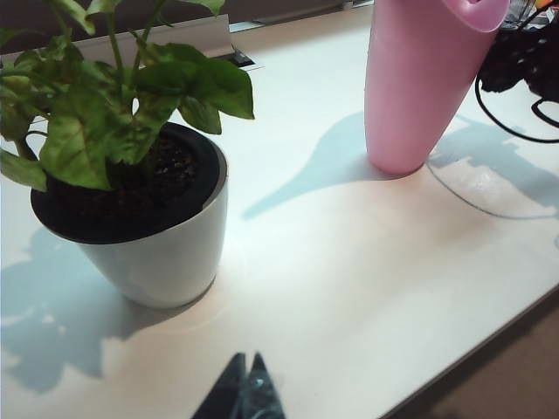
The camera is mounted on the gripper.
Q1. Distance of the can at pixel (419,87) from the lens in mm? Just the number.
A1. 385

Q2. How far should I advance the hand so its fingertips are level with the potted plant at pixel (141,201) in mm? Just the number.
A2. 184

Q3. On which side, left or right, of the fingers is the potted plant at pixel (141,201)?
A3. left

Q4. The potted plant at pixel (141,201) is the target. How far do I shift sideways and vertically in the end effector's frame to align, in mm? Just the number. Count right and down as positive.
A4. [-96, +52]

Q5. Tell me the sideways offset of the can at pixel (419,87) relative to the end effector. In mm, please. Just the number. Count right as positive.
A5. +134

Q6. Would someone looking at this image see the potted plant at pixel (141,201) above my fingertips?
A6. yes

